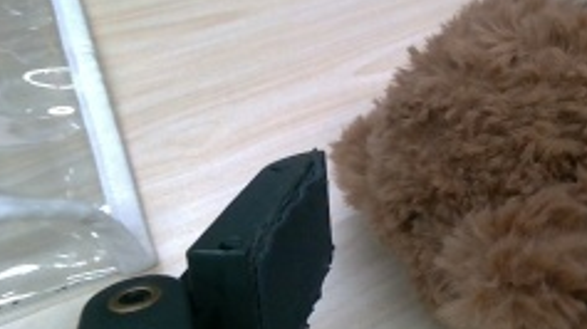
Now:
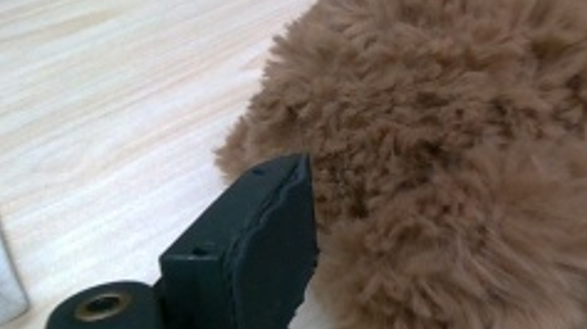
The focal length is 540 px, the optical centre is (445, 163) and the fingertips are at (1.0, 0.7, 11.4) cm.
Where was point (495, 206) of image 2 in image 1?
out of view
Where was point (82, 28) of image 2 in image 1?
[216, 24]
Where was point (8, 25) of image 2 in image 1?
[155, 15]
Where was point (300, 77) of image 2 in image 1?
[444, 85]
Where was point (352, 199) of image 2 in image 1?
[485, 197]
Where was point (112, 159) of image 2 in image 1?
[236, 141]
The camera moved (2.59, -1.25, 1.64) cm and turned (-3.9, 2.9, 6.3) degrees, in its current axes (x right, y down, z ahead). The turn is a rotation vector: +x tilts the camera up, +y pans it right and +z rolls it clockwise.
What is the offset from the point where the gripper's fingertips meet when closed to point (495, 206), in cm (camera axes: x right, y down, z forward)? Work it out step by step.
Match in image 1: out of view, so can't triangulate
Estimated depth ≈ 11.0 cm
Right of the camera = (x - centre x) · depth / focal length = (495 - 445) · 11.0 / 540 = 1.0 cm
Down from the camera = (y - centre y) · depth / focal length = (206 - 163) · 11.0 / 540 = 0.9 cm
From the fingertips = (right, down, depth) - fingertips = (1.0, 0.9, 11.0) - (1.0, 0.7, 11.4) = (0.0, 0.2, -0.4) cm
Would the fingertips close on that exact spot? yes
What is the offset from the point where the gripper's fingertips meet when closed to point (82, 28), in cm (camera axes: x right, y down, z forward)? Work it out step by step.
Match in image 1: (216, 24)
Lens distortion: small
With the camera's turn undone = (216, 24) rotated by (3.9, -2.9, -6.3) degrees = (162, 9)
Parallax in x = 162 - 82 = 80 px
Pixels from centre = 162 - 445 = -283 px
Depth = (focal length · move right - pixels from centre · move ahead) / parallax = (540 · 2.59 - (-283) · 1.64) / 80 = (1398.6 - (-464.12)) / 80 = 1862.72 / 80 = 23.3 cm
Right of the camera ≈ -15.9 cm
Down from the camera ≈ -5.9 cm
From the fingertips = (right, down, depth) - fingertips = (-15.9, -5.9, 23.3) - (1.0, 0.7, 11.4) = (-16.9, -6.6, 11.9) cm
Would the fingertips close on that exact spot? no
